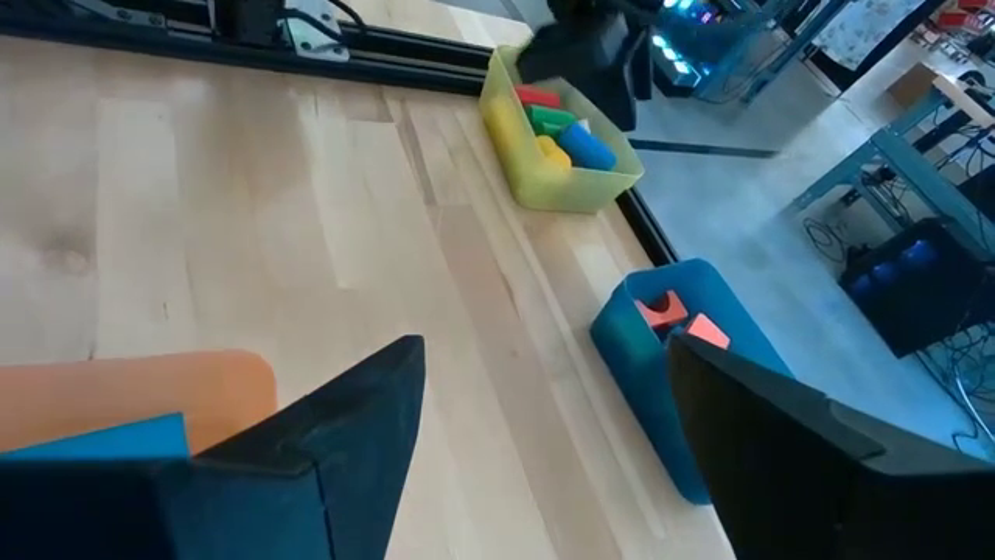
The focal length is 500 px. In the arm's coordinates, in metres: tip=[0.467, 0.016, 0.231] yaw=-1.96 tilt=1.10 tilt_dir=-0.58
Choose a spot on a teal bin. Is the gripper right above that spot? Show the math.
Teal bin: at (645, 380)
Where the gripper would land: below the image
Error right in the image ≈ 0.196 m
Error up in the image ≈ 0.140 m
Image right, in the arm's axes = (cos(yaw), sin(yaw)) = (cos(-1.96), sin(-1.96)) = (-0.379, -0.925)
Image up, in the arm's axes = (-sin(yaw), cos(yaw)) = (0.925, -0.379)
Move = error right × image right + error up × image up = 0.196 × (-0.379, -0.925) + 0.140 × (0.925, -0.379) = (0.055, -0.234) m
Goal = tip + move = (0.467, 0.016) + (0.055, -0.234) = (0.522, -0.218) m
Length of the move = √(0.055² + (-0.234)²) = 0.240 m
Lined up (within 0.02 m)? 0.240 ≥ 0.02, so no
